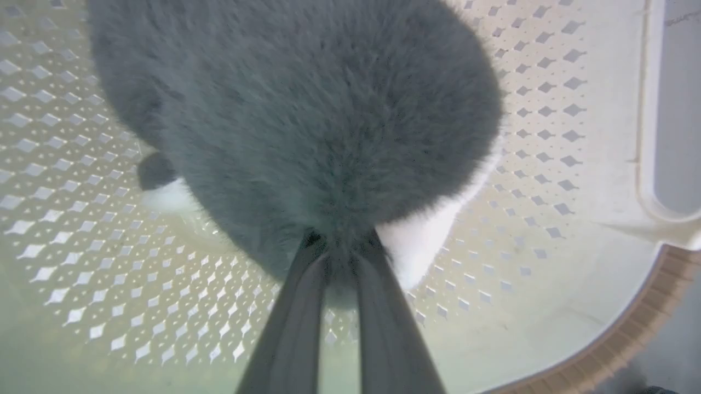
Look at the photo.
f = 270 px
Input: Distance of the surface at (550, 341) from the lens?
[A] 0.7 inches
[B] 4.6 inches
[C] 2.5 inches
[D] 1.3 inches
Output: [B] 4.6 inches
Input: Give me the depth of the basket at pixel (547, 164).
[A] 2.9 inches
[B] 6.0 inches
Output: [B] 6.0 inches
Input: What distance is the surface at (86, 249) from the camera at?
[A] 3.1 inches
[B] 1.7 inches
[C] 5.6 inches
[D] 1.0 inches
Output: [C] 5.6 inches
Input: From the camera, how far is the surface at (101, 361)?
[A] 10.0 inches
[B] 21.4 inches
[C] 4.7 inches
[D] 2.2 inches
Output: [C] 4.7 inches
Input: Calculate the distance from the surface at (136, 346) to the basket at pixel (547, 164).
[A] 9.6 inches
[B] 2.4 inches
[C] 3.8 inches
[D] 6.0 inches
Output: [A] 9.6 inches
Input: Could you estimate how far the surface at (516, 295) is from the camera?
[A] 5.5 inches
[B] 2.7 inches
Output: [A] 5.5 inches
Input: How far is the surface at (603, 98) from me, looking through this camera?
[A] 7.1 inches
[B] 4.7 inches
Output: [B] 4.7 inches
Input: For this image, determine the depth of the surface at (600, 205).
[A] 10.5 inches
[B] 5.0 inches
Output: [B] 5.0 inches
